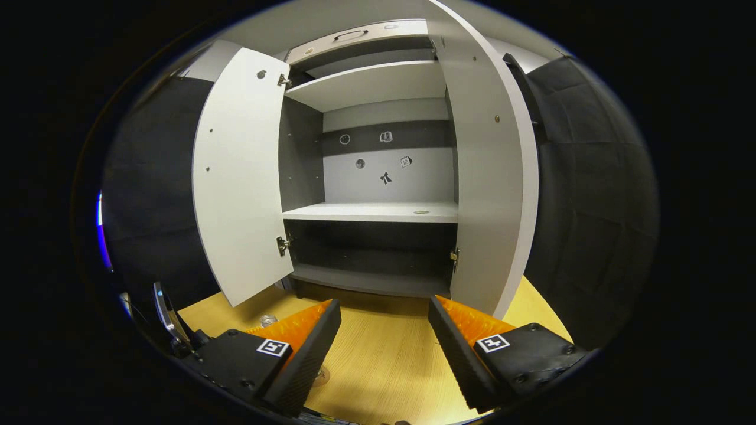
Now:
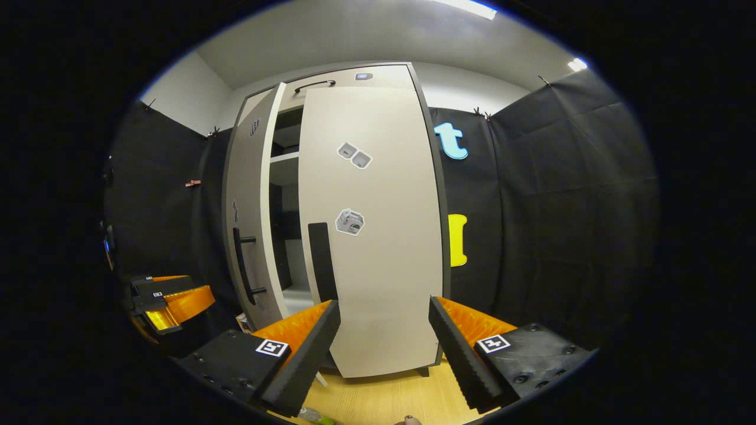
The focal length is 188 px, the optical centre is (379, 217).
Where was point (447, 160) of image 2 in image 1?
hidden
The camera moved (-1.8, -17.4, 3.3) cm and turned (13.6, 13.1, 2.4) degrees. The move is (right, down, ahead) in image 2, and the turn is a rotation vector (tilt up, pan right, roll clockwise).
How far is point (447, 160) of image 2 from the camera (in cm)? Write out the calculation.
Match in image 1: hidden, so can't triangulate
Estimated depth ≈ 100.7 cm
